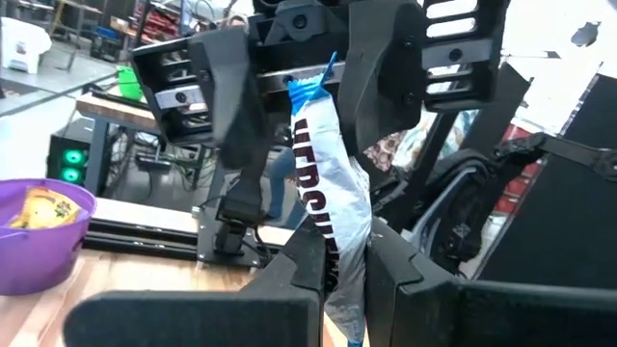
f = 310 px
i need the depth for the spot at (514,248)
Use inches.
68.5 inches
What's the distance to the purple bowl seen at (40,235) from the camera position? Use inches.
15.4 inches
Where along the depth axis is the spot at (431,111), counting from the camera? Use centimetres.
16.8 centimetres
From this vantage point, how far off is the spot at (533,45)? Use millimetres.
3346 millimetres
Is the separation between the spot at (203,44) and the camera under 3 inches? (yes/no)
no
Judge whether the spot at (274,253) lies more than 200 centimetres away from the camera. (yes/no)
no
